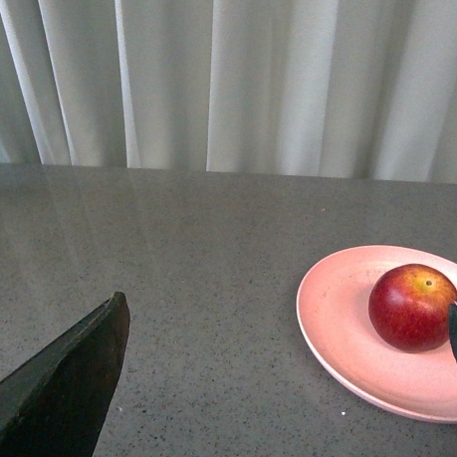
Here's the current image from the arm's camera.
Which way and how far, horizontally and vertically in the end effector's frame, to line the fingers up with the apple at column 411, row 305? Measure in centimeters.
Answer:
13.6 cm right, 16.6 cm down
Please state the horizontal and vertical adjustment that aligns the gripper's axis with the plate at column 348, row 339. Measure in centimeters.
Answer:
9.2 cm right, 22.5 cm down
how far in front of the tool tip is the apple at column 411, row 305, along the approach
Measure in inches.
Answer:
approximately 7.5 in
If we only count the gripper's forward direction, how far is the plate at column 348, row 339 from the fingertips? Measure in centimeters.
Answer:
approximately 20.8 cm
